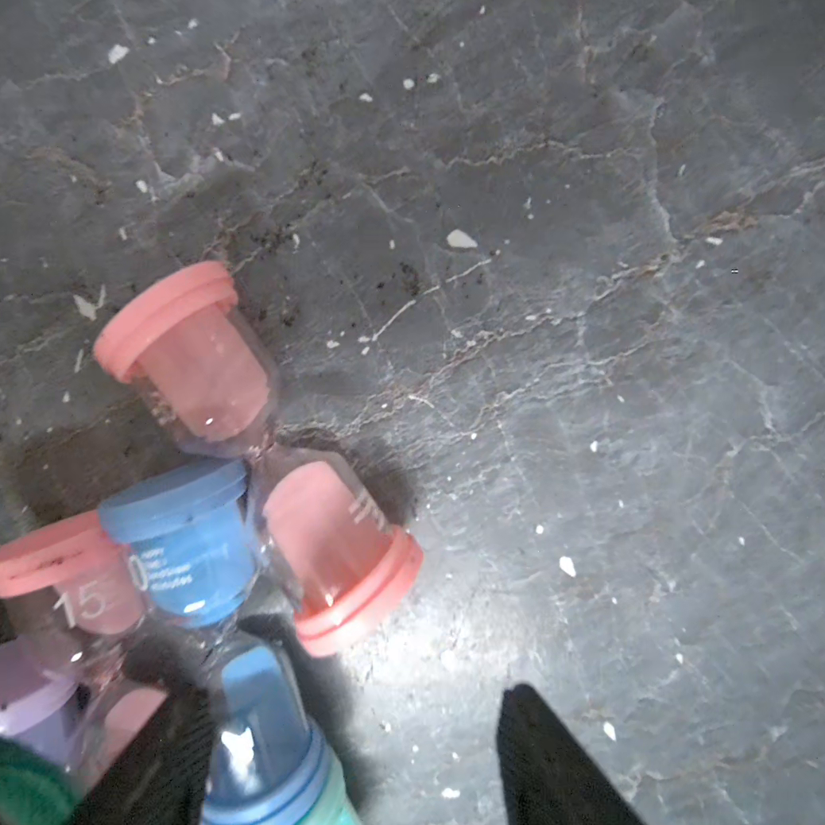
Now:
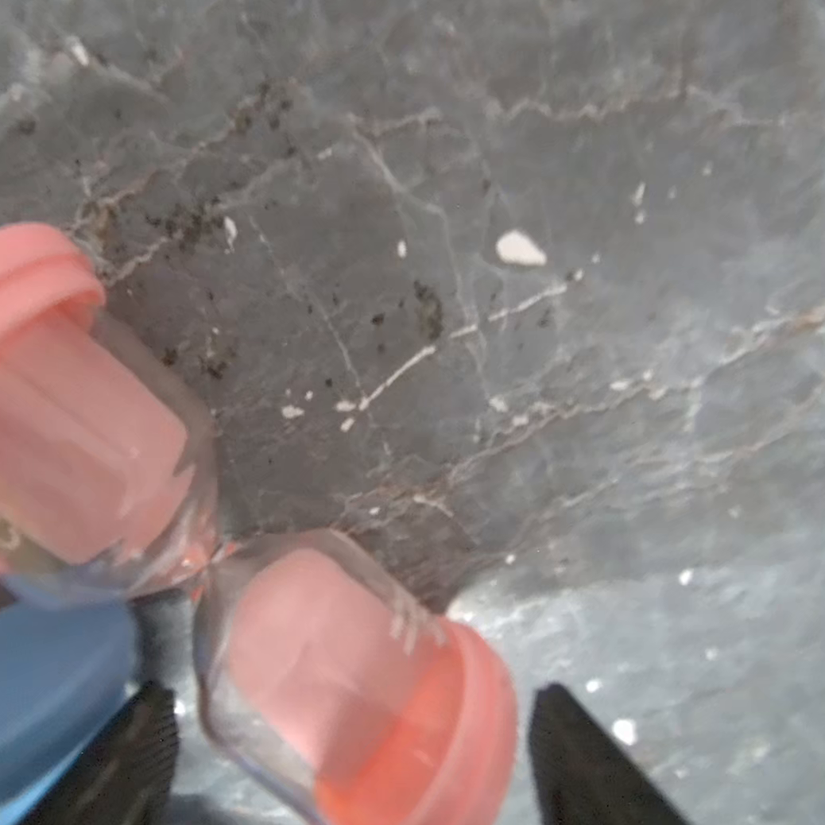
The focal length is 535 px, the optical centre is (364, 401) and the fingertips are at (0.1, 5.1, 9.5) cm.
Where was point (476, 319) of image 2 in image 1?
[438, 282]
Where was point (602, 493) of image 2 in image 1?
[529, 388]
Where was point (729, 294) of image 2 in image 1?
[593, 257]
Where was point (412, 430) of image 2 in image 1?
[405, 352]
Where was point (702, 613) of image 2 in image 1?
[610, 473]
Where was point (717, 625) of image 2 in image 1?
[622, 481]
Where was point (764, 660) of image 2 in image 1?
[661, 509]
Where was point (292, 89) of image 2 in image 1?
[328, 163]
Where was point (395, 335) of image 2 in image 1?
[391, 294]
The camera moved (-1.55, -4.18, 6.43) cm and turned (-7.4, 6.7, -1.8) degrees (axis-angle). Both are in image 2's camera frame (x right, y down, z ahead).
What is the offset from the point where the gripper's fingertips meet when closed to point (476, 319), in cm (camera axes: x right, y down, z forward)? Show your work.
In image 1: (438, 282)
Lens distortion: small
Without the rotation = (438, 282) rotated by (7.4, -6.7, 1.8) degrees = (381, 210)
Disparity in y = 210 - 319 = -109 px
Pixels from centre = 210 - 401 = -191 px
Depth = (focal length * move down - pixels from centre * move ahead) / disparity = (535 * (-4.18) - (-191) * 6.43) / (-109) = (-2236.3 - (-1228.13)) / (-109) = -1008.17 / (-109) = 9.2 cm
Right of the camera = (x - centre x) * depth / focal length = (476 - 364) * 9.2 / 535 = 1.9 cm
Down from the camera = (y - centre y) * depth / focal length = (319 - 401) * 9.2 / 535 = -1.4 cm
From the fingertips = (right, down, depth) - fingertips = (1.9, -1.4, 9.2) - (0.1, 5.1, 9.5) = (1.8, -6.5, -0.3) cm
If I closed now, would that point be between the fingertips? no
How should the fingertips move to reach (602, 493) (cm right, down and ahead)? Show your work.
In image 1: (529, 388)
Lens distortion: small
Without the rotation = (529, 388) rotated by (7.4, -6.7, 1.8) degrees = (465, 324)
Disparity in y = 324 - 493 = -169 px
Pixels from centre = 324 - 401 = -77 px
Depth = (focal length * move down - pixels from centre * move ahead) / disparity = (535 * (-4.18) - (-77) * 6.43) / (-169) = (-2236.3 - (-495.11)) / (-169) = -1741.19 / (-169) = 10.3 cm
Right of the camera = (x - centre x) * depth / focal length = (602 - 364) * 10.3 / 535 = 4.6 cm
Down from the camera = (y - centre y) * depth / focal length = (493 - 401) * 10.3 / 535 = 1.8 cm
From the fingertips = (right, down, depth) - fingertips = (4.6, 1.8, 10.3) - (0.1, 5.1, 9.5) = (4.5, -3.3, 0.8) cm
If I closed now, would that point be between the fingertips? no
